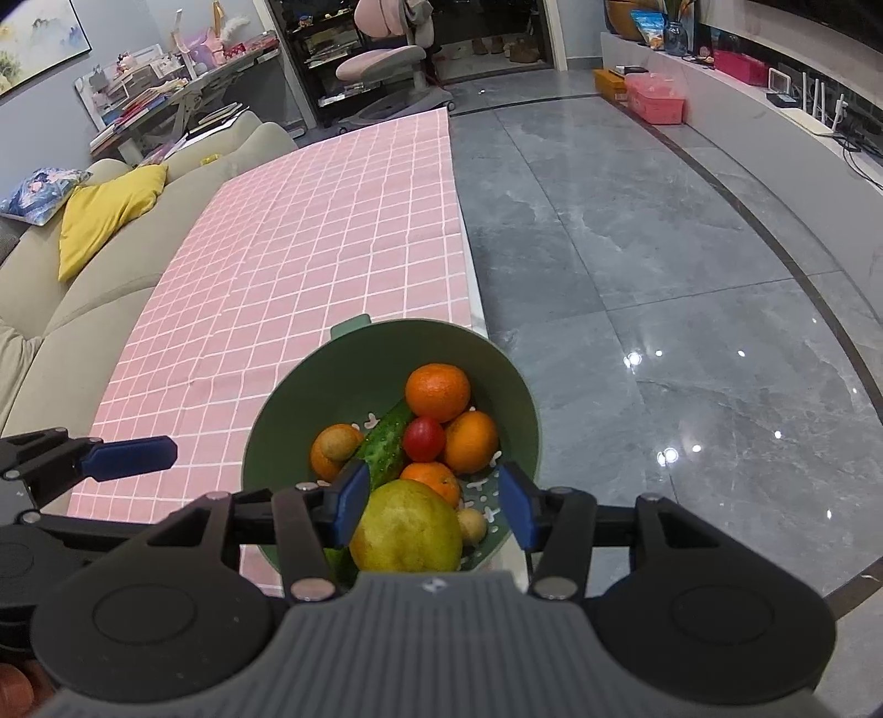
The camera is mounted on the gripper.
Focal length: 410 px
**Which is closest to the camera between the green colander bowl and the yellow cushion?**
green colander bowl

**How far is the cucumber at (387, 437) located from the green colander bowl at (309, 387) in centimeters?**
7.4

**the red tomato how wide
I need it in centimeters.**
2.9

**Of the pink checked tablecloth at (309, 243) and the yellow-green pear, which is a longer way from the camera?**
pink checked tablecloth

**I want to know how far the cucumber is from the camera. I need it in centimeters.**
28.5

